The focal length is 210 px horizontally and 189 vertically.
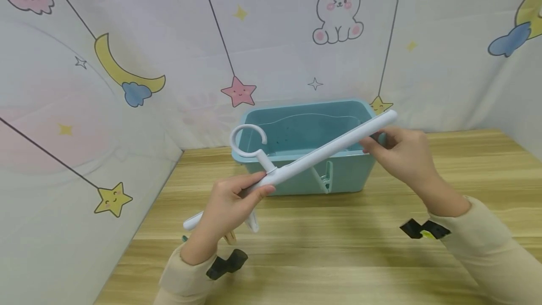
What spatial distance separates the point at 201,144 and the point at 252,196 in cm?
50.5

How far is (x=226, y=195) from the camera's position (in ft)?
0.90

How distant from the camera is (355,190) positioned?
1.692ft

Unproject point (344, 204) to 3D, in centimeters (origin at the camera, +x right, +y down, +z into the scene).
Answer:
(16.4, 13.6, 48.9)

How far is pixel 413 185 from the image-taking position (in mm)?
282

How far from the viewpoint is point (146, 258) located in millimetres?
461

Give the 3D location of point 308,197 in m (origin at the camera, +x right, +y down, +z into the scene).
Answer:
(0.083, 0.123, 0.513)

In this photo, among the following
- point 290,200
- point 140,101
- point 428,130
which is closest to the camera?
point 290,200

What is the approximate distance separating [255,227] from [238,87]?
1.432ft

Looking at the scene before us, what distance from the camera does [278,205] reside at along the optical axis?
513 millimetres

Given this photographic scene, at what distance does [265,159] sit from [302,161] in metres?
0.06

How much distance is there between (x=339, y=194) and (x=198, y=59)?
1.725 ft

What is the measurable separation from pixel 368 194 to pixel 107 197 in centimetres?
59.9

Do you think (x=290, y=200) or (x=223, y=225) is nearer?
(x=223, y=225)

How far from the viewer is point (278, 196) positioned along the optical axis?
523mm

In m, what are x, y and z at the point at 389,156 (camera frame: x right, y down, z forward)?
(0.161, 0.007, 0.292)

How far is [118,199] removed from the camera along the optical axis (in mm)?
485

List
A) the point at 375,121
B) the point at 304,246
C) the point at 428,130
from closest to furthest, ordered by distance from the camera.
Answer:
the point at 375,121 < the point at 304,246 < the point at 428,130

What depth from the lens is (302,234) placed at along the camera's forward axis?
448mm

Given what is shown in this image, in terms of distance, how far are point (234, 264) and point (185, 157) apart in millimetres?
497

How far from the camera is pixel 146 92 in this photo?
599 millimetres

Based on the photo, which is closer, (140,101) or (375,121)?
(375,121)
